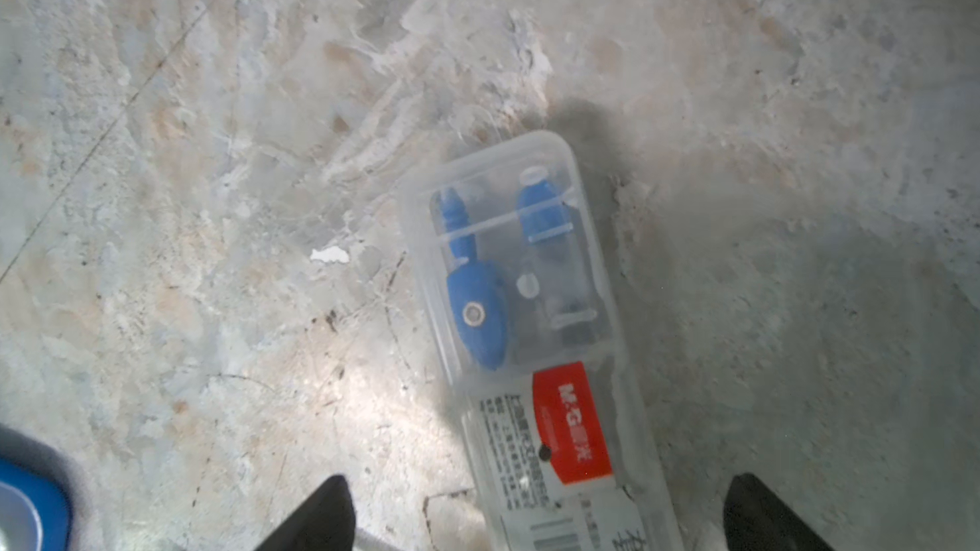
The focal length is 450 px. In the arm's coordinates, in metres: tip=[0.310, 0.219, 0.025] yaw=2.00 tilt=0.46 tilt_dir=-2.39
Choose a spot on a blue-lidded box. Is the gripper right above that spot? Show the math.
Blue-lidded box: pixel (9, 541)
Where the gripper would land: (537, 487)
Gap right in the picture ≈ -0.155 m
Gap up in the picture ≈ -0.030 m
Picture right, in the arm's axes = (cos(yaw), sin(yaw)) = (cos(2.00), sin(2.00)) = (-0.416, 0.909)
Picture up, in the arm's axes = (-sin(yaw), cos(yaw)) = (-0.909, -0.416)
Move = gap right × picture right + gap up × picture up = -0.155 × (-0.416, 0.909) + (-0.030) × (-0.909, -0.416) = (0.092, -0.128) m
New position = tip + move = (0.310, 0.219) + (0.092, -0.128) = (0.402, 0.091) m
Distance to move = √(0.092² + (-0.128)²) = 0.158 m
Lined up (within 0.02 m)? 0.158 ≥ 0.02, so no
